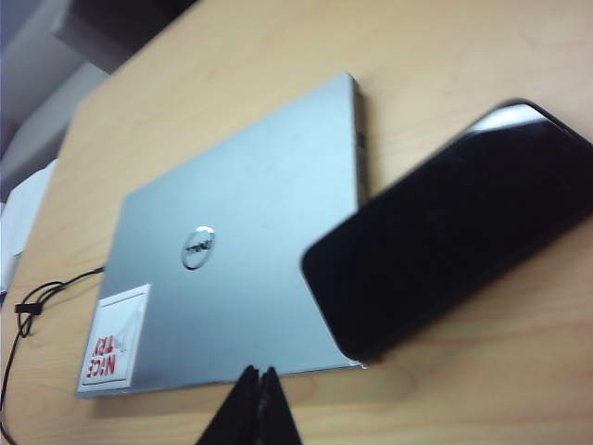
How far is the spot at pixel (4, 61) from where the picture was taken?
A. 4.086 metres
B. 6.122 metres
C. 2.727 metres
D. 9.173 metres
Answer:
C
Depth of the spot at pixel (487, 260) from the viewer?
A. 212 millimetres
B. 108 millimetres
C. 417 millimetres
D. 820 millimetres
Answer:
A
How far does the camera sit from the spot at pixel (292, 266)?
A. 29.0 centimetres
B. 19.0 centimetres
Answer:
A
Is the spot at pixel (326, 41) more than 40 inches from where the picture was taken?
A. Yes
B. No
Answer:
B
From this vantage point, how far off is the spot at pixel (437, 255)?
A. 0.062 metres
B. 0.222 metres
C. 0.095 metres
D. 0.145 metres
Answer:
B
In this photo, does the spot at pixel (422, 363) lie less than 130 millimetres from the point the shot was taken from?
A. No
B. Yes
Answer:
A
